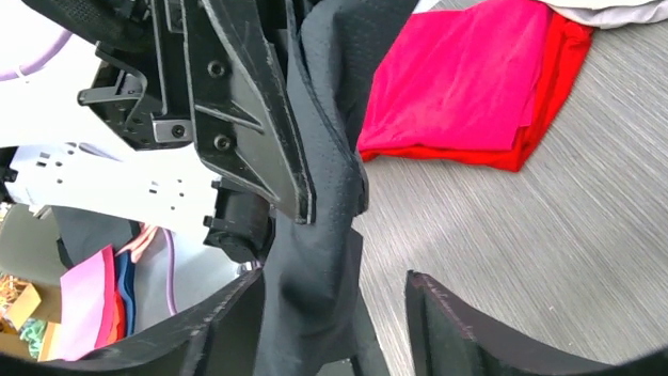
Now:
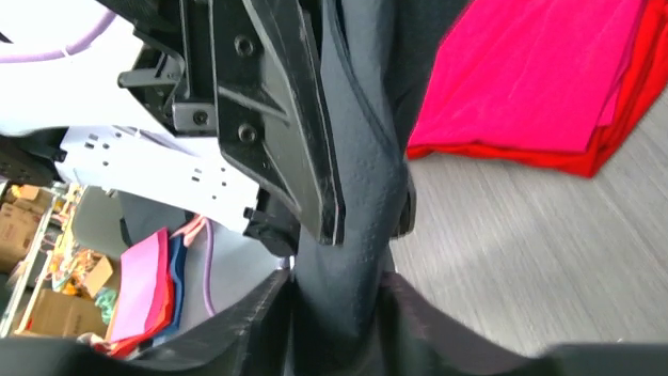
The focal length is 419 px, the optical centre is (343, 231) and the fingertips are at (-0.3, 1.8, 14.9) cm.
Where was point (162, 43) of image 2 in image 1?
[125, 62]
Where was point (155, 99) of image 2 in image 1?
[116, 115]
